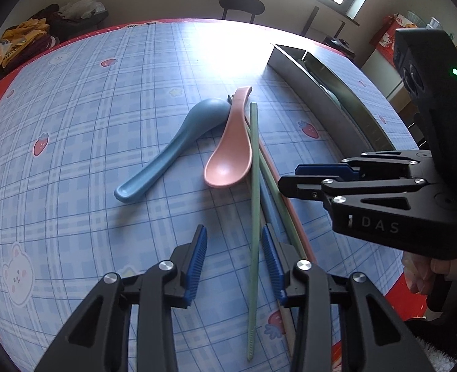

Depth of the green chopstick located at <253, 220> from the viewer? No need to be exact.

14 cm

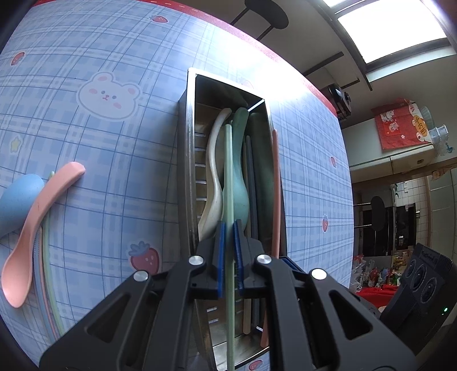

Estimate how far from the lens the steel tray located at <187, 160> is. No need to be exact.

12 cm

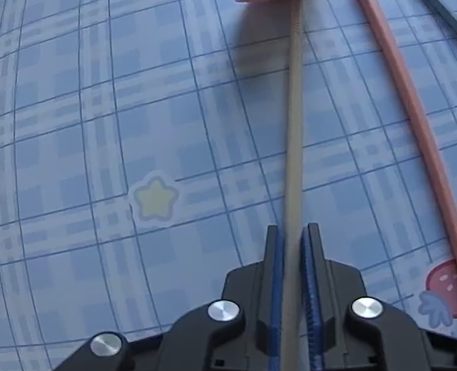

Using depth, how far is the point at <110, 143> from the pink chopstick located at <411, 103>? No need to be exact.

12 cm

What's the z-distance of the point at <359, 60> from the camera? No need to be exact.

15 cm

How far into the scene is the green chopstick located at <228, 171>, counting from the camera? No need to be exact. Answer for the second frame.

13 cm

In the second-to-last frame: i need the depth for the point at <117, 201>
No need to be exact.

12 cm

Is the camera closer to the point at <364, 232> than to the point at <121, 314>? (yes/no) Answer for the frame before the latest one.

no

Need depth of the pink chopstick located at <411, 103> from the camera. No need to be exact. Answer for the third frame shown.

14 cm

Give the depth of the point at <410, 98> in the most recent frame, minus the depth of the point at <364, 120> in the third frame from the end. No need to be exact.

-9 cm

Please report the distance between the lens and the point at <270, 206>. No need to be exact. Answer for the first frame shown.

15 cm

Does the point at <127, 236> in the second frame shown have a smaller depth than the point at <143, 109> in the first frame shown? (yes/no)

yes

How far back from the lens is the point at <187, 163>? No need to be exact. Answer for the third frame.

14 cm

